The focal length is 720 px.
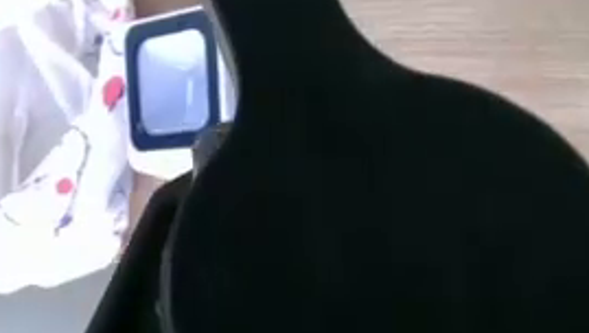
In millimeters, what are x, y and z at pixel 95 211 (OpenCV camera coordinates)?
(-160, 36, 561)

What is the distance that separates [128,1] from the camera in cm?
54.2

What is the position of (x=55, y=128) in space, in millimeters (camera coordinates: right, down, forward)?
(-218, -35, 639)

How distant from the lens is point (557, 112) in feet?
1.357

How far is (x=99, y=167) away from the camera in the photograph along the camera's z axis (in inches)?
21.82

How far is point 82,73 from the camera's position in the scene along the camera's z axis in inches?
24.53

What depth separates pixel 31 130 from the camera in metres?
0.654

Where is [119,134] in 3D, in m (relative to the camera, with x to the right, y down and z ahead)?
(-0.136, -0.024, 0.548)

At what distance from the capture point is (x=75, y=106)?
2.061 feet

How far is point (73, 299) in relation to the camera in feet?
5.777

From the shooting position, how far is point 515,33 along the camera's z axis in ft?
1.416

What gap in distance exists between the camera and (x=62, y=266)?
587 millimetres
